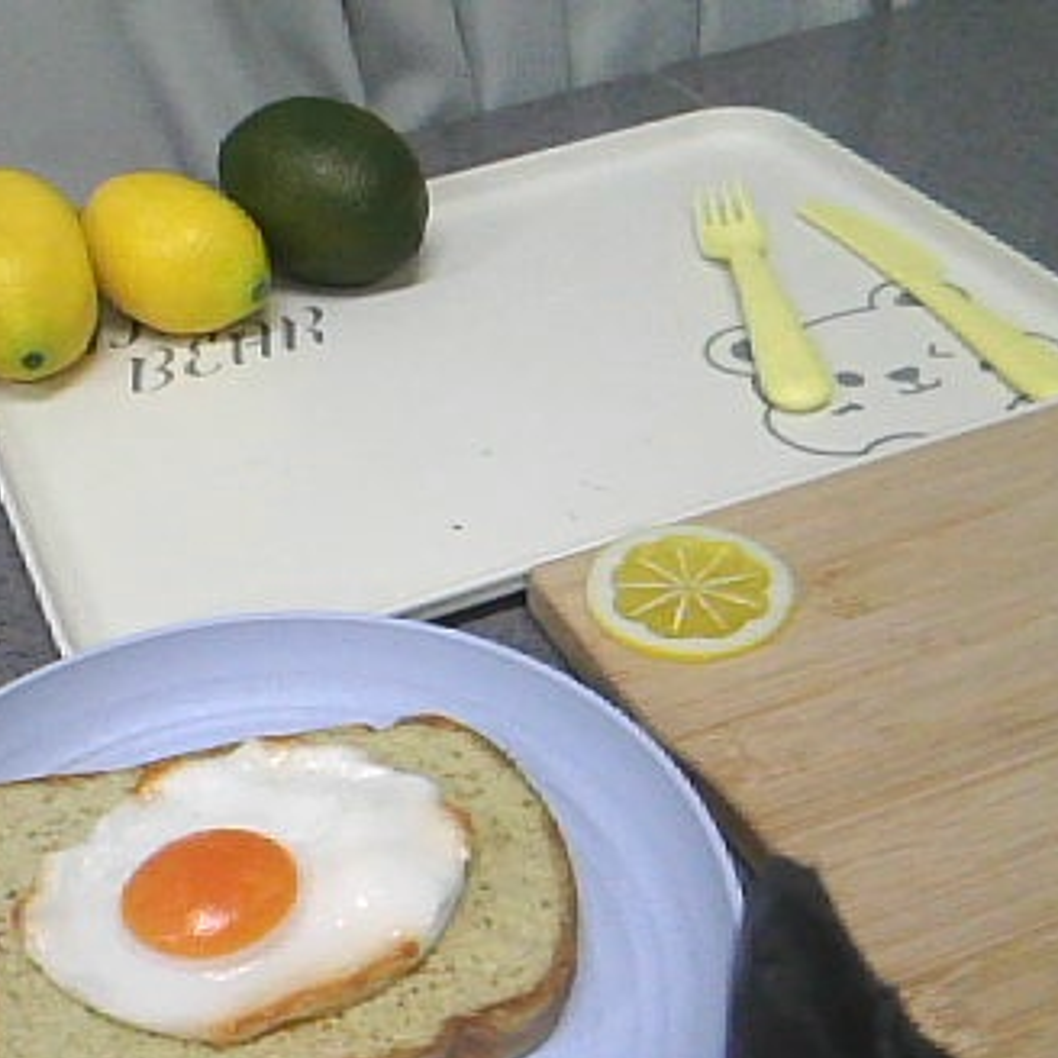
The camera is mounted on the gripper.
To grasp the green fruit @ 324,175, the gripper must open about 6.2 centimeters.
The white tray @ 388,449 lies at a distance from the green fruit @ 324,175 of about 12.3 centimeters.
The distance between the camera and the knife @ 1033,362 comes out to 53.8 centimeters.
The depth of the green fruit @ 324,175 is 59.7 centimeters.
